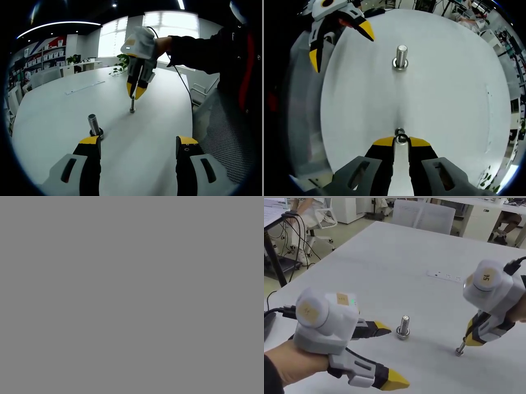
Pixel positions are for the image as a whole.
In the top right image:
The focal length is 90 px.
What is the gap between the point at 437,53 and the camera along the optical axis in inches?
8.42

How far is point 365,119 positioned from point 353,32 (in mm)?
322

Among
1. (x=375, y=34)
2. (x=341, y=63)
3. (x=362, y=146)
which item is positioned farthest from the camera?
(x=375, y=34)

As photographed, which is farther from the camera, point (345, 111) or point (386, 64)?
point (386, 64)

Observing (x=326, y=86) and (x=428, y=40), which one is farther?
(x=428, y=40)

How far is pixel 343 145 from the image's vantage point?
16.2cm

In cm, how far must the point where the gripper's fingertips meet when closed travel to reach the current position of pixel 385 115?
6.9

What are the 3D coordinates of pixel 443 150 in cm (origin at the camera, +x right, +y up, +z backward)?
(11.3, -12.6, -17.0)

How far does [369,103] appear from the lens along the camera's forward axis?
182 millimetres

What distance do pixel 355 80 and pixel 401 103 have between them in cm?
12.3

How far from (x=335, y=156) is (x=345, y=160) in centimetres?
3.6

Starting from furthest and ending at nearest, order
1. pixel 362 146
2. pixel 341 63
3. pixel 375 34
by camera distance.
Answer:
1. pixel 375 34
2. pixel 341 63
3. pixel 362 146

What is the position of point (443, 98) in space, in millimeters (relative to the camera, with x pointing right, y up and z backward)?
(109, 3, -191)

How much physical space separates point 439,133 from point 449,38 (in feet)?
1.153

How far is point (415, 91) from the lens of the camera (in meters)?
0.191

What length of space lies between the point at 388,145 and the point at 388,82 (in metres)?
0.141

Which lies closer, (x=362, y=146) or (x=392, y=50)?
(x=362, y=146)

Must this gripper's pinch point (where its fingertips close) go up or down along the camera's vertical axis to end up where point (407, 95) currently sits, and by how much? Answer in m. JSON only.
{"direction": "up", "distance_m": 0.071}

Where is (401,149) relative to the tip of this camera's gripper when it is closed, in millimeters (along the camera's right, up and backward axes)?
(5, -46, -43)

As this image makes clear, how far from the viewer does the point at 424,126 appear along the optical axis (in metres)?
0.179

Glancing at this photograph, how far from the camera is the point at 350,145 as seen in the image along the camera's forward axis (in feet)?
0.537

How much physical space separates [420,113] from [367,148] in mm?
144

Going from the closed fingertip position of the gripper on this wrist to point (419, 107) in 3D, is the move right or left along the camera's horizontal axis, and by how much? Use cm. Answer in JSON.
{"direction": "right", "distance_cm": 4.3}

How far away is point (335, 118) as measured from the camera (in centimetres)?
17.2

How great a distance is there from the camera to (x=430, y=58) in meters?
0.209

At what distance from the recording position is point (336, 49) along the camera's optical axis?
20.6cm

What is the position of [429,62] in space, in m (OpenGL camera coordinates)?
(0.083, 0.099, -0.206)
